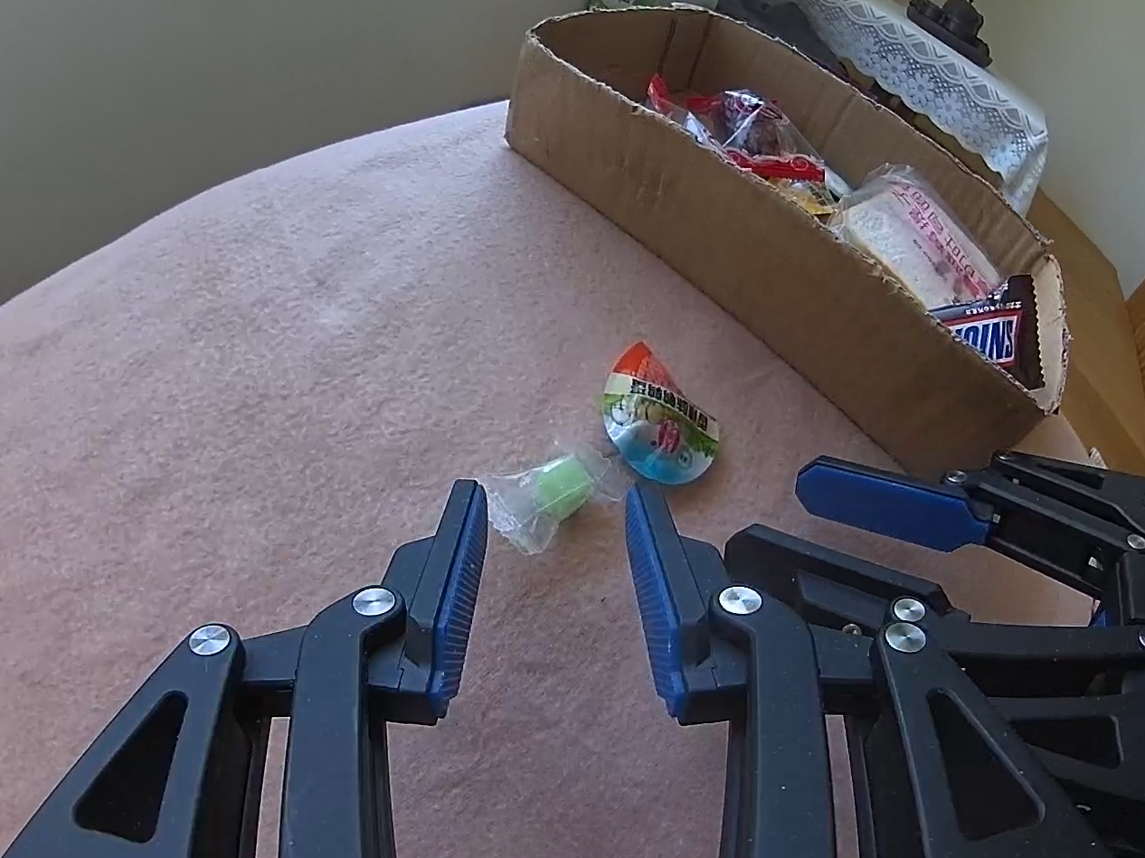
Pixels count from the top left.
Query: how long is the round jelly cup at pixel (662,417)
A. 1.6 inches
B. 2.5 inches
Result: A.
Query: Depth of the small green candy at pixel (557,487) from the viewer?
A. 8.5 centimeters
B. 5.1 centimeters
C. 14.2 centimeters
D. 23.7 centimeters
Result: C.
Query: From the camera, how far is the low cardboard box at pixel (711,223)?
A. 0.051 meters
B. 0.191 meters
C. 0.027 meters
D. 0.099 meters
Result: B.
